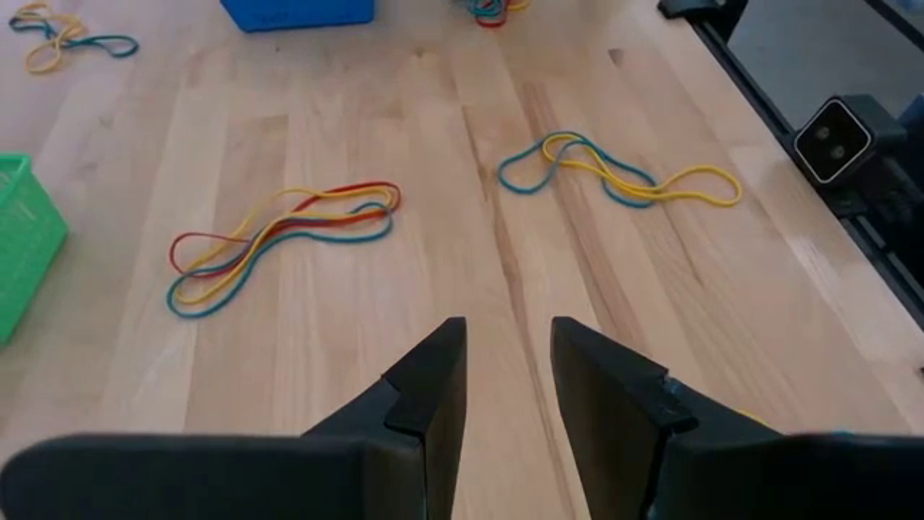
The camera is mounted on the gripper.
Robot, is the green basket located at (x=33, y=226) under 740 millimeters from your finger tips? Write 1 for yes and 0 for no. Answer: 1
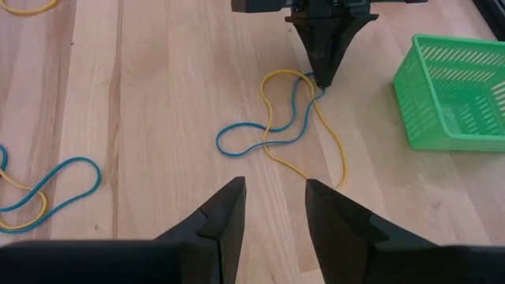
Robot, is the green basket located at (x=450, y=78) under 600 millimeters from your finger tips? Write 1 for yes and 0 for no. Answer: 1
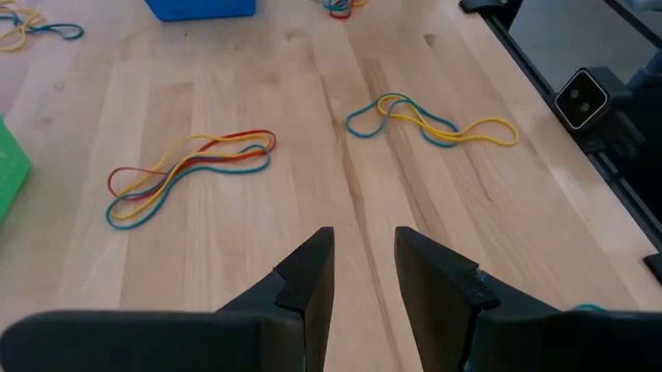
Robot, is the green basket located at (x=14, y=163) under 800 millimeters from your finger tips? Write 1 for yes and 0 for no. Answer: 1
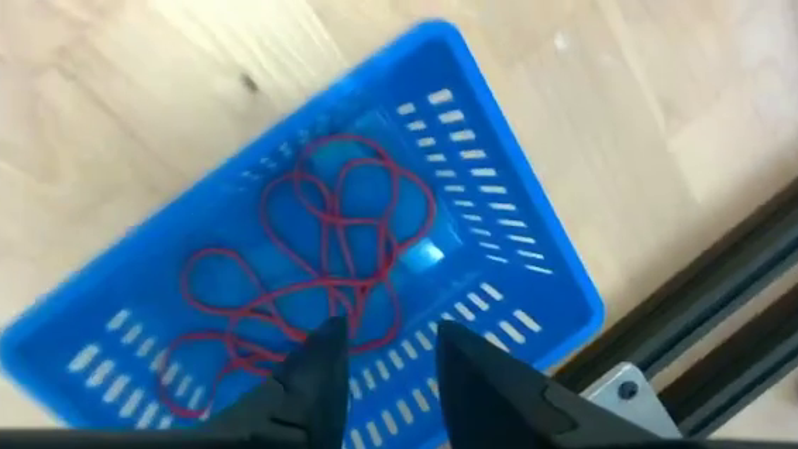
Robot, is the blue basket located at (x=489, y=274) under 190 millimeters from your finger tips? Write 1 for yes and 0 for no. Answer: 1
